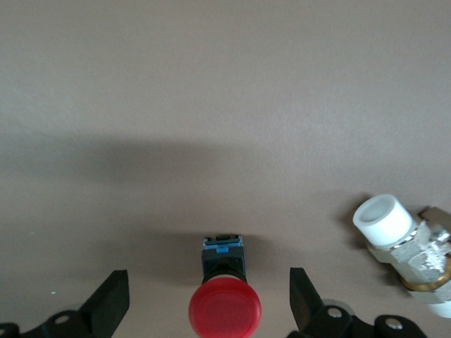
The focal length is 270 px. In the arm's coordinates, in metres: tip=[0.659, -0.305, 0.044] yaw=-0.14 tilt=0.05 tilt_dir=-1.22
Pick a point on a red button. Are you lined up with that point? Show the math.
Red button: at (224, 306)
Going straight down, the gripper lands at: (210, 275)
Offset right in the picture ≈ 0.008 m
Offset up in the picture ≈ -0.009 m
Picture right, in the arm's axes = (cos(yaw), sin(yaw)) = (cos(-0.14), sin(-0.14)) = (0.990, -0.140)
Picture up, in the arm's axes = (-sin(yaw), cos(yaw)) = (0.140, 0.990)
Move = offset right × picture right + offset up × picture up = 0.008 × (0.990, -0.140) + (-0.009) × (0.140, 0.990) = (0.007, -0.010) m
New position = tip + move = (0.659, -0.305) + (0.007, -0.010) = (0.666, -0.315) m
Length of the move = √(0.007² + (-0.010)²) = 0.012 m
Lined up (within 0.02 m)? 0.012 < 0.02, so yes
